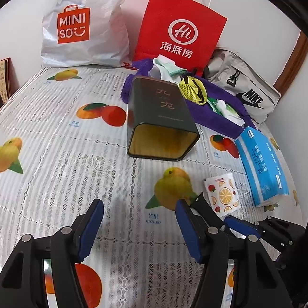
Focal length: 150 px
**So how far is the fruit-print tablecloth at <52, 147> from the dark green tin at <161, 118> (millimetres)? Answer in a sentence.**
The Euclidean distance from the fruit-print tablecloth at <52, 147> to the dark green tin at <161, 118> measures 145mm.

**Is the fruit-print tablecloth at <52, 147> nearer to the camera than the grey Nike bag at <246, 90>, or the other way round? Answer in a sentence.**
Of the grey Nike bag at <246, 90> and the fruit-print tablecloth at <52, 147>, the one in front from the camera's view is the fruit-print tablecloth.

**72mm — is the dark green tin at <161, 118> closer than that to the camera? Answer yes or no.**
no

